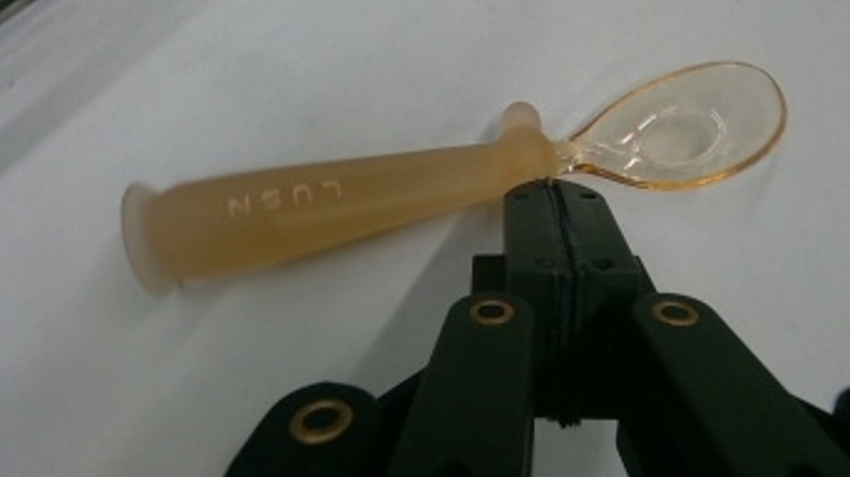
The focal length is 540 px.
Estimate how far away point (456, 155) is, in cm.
9.4
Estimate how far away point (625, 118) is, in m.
0.129
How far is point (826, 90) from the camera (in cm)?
13.8
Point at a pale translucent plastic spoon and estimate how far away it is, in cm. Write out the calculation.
Position in the image: (694, 125)
Opposite edges: (125, 245), (784, 107)
Size in the image = √((784 − 125)² + (245 − 107)²) = 673 px
Physical size ≈ 15.2 cm
Distance = focal length × physical size ÷ size in the image = 540 × 15.2 ÷ 673 = 12.2 cm
